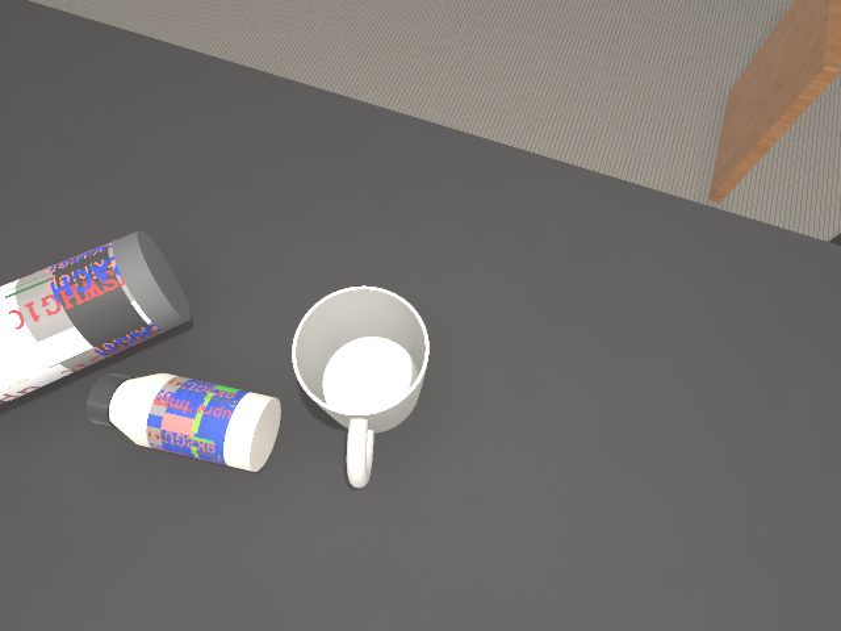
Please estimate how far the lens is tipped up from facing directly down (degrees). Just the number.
23

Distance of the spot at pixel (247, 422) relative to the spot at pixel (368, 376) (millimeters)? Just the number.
80

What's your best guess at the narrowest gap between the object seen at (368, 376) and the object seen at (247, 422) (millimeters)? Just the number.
23

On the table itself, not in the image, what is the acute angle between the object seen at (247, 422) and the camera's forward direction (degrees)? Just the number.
79

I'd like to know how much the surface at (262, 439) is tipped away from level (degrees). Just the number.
90

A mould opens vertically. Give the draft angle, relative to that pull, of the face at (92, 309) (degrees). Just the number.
52

